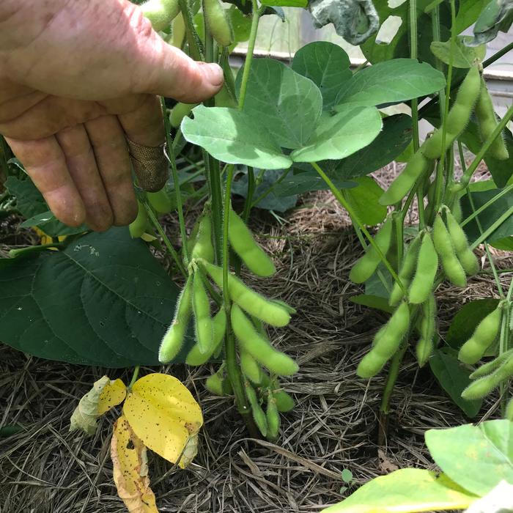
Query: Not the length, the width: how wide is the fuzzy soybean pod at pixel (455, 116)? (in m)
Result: roughly 0.014 m
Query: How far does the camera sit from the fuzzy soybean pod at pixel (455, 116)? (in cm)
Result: roughly 55.9 cm
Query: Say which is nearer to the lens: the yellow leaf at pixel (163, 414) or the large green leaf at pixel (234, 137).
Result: the large green leaf
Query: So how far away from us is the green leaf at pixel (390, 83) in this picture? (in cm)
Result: roughly 53.7 cm
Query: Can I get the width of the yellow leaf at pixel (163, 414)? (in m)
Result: roughly 0.047 m
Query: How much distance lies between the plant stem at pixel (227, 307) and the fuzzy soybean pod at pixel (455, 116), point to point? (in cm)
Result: roughly 19.1 cm
